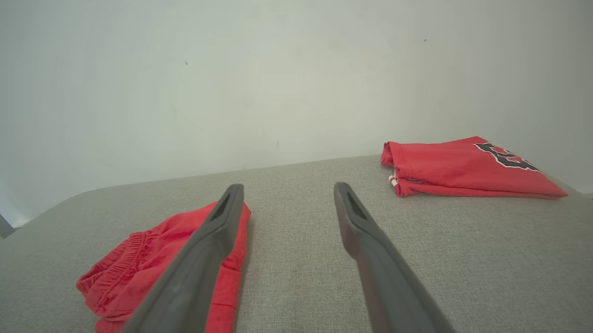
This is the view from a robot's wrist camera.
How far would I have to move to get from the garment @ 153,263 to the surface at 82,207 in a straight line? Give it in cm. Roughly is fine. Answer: 40 cm
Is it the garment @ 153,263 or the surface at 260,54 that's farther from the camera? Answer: The surface at 260,54
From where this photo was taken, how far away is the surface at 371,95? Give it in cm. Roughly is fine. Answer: 57 cm
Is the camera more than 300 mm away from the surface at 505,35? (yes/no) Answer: Yes
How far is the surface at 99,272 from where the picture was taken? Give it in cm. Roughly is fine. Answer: 23 cm
